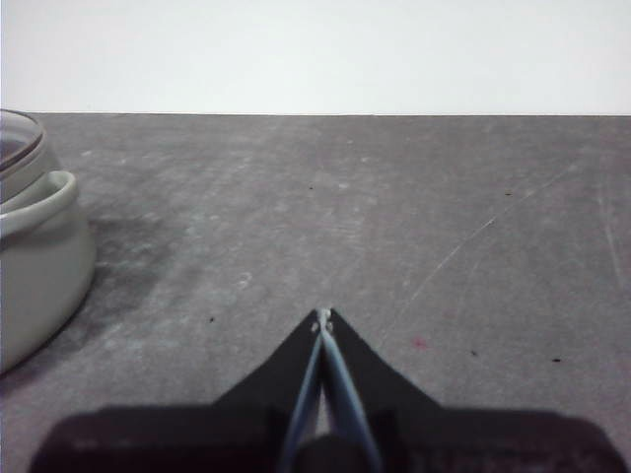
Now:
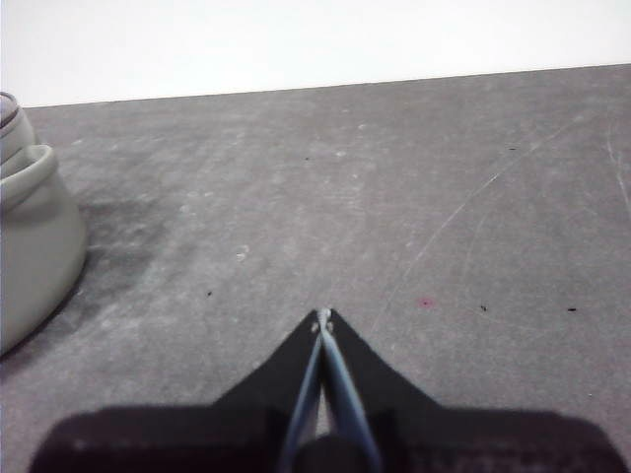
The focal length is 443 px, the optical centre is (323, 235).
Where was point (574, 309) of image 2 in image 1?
[558, 360]
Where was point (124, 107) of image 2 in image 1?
[134, 121]
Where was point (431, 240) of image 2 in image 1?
[427, 281]
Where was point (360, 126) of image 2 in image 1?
[363, 159]
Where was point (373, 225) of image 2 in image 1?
[372, 261]
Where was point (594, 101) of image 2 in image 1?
[588, 151]
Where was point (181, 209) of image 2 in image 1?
[187, 231]
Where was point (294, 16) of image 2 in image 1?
[306, 47]
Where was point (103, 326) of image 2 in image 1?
[107, 346]
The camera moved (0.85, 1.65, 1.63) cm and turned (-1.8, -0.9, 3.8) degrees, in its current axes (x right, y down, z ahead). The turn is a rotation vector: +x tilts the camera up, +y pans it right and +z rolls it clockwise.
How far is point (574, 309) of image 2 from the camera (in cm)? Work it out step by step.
Same point in image 1: (558, 360)
Lens distortion: small
Without the rotation = (558, 360) rotated by (1.8, 0.9, -3.8) degrees = (572, 330)
Shift in y = 330 - 309 = 21 px
Pixels from centre = 330 - 235 = 95 px
Depth = (focal length * move down - pixels from centre * move ahead) / shift = (443 * 1.65 - 95 * 1.63) / 21 = (730.95 - 154.85) / 21 = 576.1 / 21 = 27.4 cm
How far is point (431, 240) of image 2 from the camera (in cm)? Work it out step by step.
Same point in image 1: (427, 281)
Lens distortion: small
Without the rotation = (427, 281) rotated by (1.8, 0.9, -3.8) degrees = (436, 260)
Shift in y = 260 - 240 = 20 px
Pixels from centre = 260 - 235 = 25 px
Depth = (focal length * move down - pixels from centre * move ahead) / shift = (443 * 1.65 - 25 * 1.63) / 20 = (730.95 - 40.75) / 20 = 690.2 / 20 = 34.5 cm
